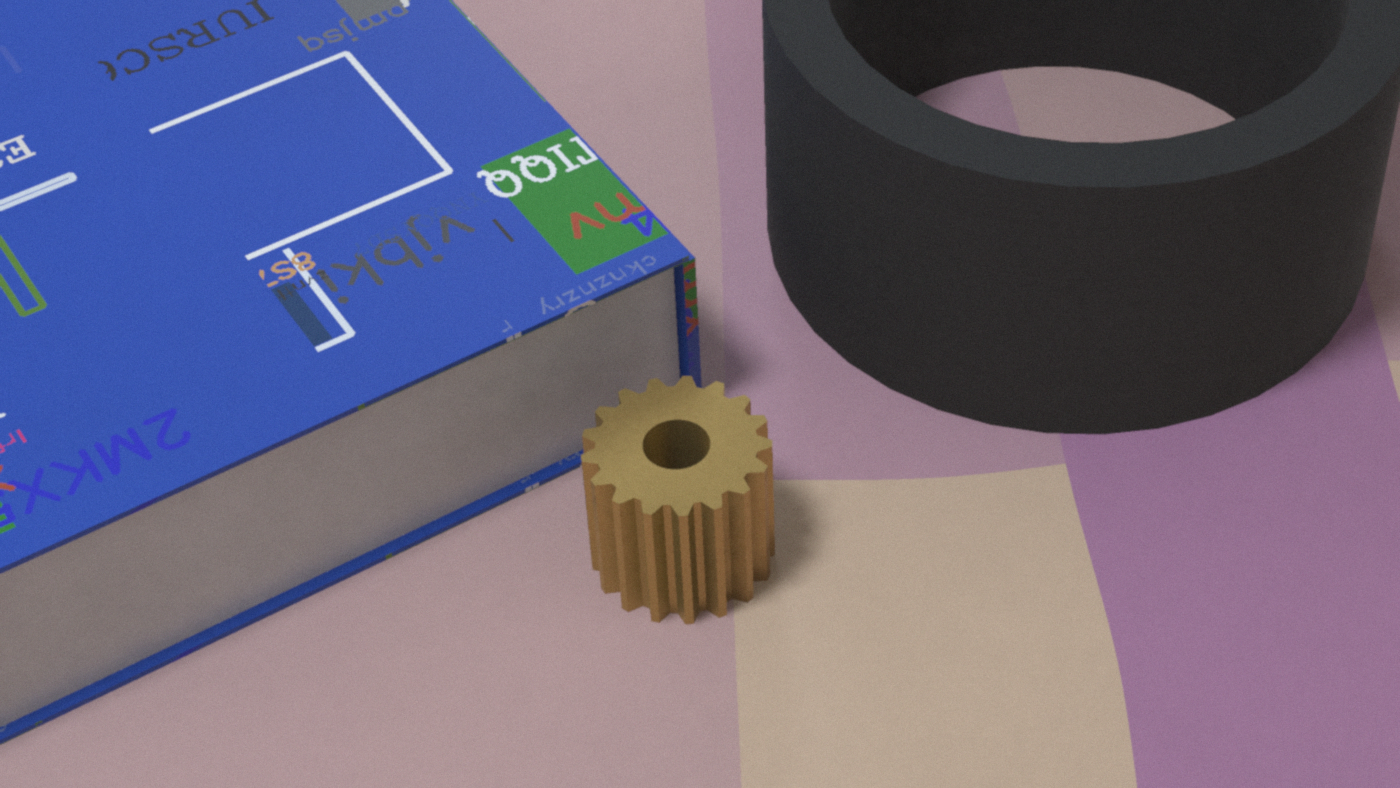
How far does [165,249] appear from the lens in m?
0.374

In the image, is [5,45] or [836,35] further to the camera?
[5,45]

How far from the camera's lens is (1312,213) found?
0.368m

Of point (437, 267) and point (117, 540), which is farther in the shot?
point (437, 267)

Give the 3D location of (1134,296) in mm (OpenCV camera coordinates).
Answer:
(60, -14, 366)

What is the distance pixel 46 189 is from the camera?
1.260ft

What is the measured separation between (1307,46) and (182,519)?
0.185m

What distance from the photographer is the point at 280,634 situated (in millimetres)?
365

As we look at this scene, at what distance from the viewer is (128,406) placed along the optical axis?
353mm

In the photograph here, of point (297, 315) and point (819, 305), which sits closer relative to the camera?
point (297, 315)

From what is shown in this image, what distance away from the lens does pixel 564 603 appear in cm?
36.7

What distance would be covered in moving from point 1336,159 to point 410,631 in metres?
0.143

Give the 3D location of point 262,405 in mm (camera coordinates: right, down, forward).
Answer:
(-58, 2, 352)

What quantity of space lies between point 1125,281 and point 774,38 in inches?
2.41

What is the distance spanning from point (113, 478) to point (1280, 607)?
158 mm

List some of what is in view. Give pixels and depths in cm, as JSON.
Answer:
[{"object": "gear", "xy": [679, 499], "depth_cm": 35.0}]

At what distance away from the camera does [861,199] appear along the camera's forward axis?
372mm

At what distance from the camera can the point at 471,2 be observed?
463 millimetres
